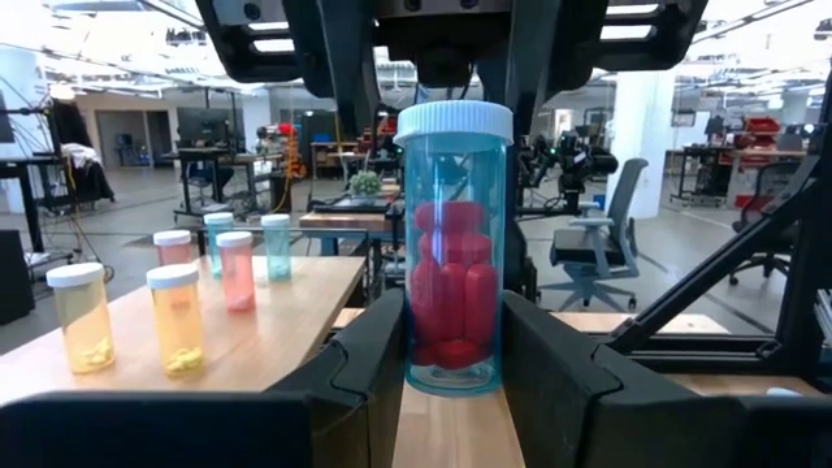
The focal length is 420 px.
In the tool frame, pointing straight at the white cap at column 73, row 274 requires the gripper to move down.
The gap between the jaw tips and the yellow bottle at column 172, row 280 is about 19.1 centimetres.
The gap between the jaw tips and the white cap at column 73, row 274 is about 24.3 centimetres.
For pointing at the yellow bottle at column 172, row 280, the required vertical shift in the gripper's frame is down.
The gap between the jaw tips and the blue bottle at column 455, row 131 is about 4.5 centimetres.
